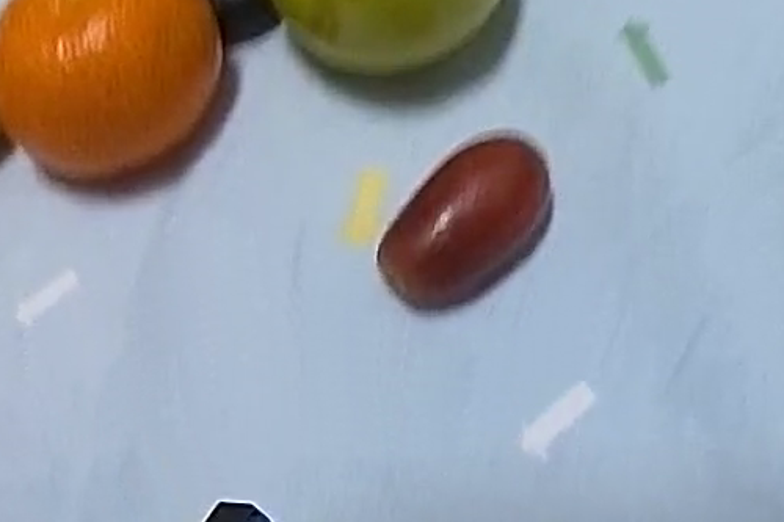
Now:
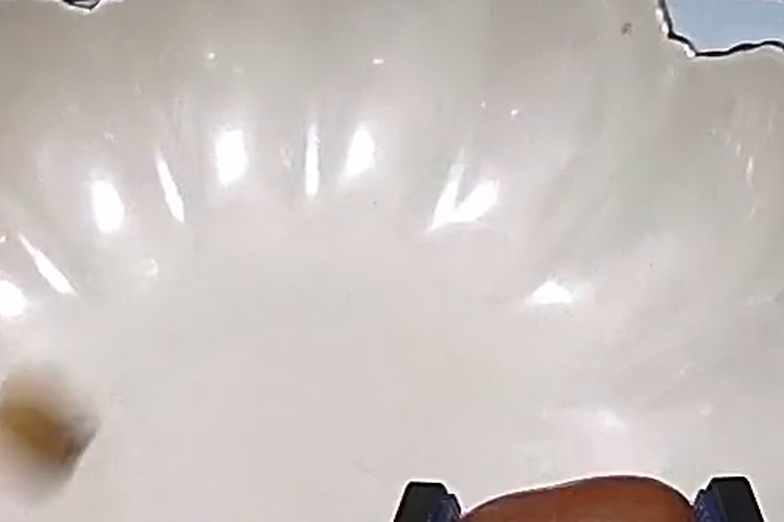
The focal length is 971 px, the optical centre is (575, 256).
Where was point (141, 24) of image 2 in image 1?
out of view
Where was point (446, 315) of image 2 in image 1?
out of view
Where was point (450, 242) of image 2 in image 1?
out of view
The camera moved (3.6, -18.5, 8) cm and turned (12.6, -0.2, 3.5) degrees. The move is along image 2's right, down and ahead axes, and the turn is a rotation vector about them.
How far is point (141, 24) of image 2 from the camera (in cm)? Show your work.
Match in image 1: out of view, so can't triangulate
Estimated depth ≈ 25.4 cm
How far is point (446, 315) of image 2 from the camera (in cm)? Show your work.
Match in image 1: out of view, so can't triangulate
Estimated depth ≈ 24.7 cm
